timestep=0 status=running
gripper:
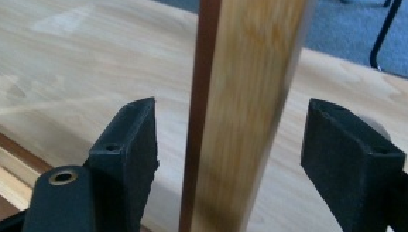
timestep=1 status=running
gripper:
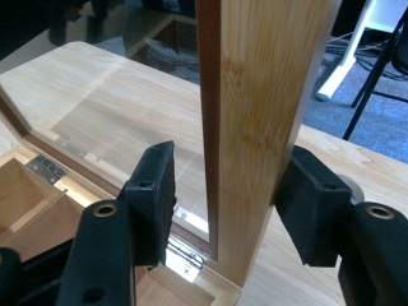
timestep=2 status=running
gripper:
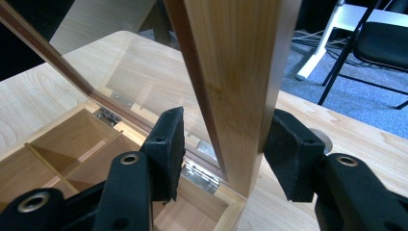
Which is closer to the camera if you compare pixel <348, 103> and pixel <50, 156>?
Pixel <50, 156>
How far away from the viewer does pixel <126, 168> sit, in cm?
6.3 cm
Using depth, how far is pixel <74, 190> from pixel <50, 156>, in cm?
9.1 cm
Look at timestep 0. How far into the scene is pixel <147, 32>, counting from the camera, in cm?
37.2 cm
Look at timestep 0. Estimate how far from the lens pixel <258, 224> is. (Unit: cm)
23.1 cm
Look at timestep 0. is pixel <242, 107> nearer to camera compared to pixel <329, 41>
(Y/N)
Y
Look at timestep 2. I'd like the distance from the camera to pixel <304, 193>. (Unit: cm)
7.7 cm
